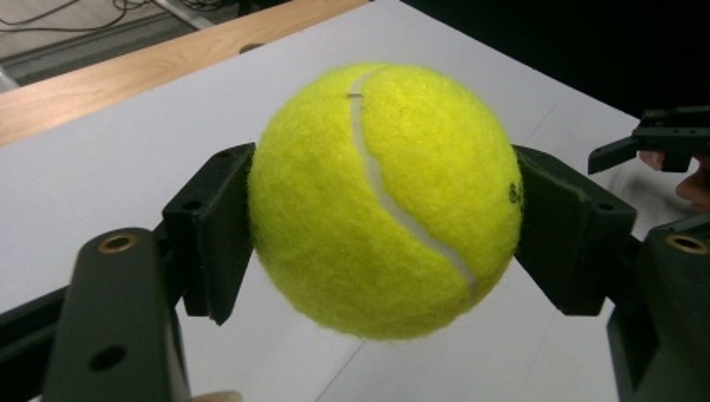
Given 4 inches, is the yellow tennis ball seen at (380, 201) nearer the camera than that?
yes
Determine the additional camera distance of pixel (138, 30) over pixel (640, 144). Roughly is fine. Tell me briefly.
Pixel (138, 30) sits deeper in the scene than pixel (640, 144), by 54 inches.
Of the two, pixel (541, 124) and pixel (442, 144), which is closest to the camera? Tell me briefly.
Of the two, pixel (541, 124) and pixel (442, 144), the one nearest the camera is pixel (442, 144).
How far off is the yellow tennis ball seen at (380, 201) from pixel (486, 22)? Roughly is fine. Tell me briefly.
distance from pixel (486, 22) to the yellow tennis ball seen at (380, 201) is roughly 30 inches
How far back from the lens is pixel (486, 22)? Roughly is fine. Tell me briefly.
The distance between the lens and pixel (486, 22) is 28 inches.
